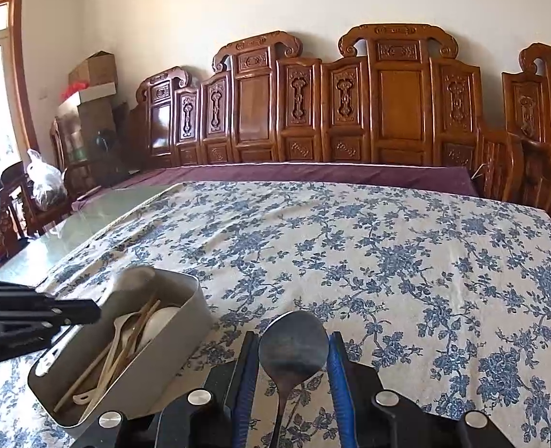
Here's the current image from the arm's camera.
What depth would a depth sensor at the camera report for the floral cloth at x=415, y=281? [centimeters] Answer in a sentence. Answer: Looking through the camera, the floral cloth at x=415, y=281 is about 32.9 cm away.
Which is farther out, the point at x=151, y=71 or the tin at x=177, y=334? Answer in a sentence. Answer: When the point at x=151, y=71 and the tin at x=177, y=334 are compared by camera distance, the farther is the point at x=151, y=71.
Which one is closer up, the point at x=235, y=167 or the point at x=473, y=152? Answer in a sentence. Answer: Of the point at x=235, y=167 and the point at x=473, y=152, nearest the camera position is the point at x=473, y=152.
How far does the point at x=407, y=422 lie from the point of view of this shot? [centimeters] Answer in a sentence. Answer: The camera sees the point at x=407, y=422 at a depth of 5.9 cm.
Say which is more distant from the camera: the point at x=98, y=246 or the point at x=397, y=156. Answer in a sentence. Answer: Of the two, the point at x=98, y=246 and the point at x=397, y=156, the farther is the point at x=397, y=156.
